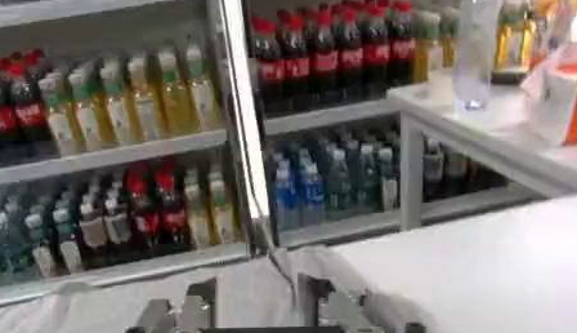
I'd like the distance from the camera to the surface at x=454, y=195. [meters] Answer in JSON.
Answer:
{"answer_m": 1.302}
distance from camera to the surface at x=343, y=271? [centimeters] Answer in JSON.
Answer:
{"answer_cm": 37.3}
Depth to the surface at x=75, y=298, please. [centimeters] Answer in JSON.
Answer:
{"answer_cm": 36.8}
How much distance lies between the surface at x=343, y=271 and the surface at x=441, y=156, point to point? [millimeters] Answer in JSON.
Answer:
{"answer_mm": 965}
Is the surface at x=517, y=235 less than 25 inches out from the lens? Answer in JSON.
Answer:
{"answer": true}
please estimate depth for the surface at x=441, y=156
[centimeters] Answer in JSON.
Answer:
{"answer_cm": 125.3}
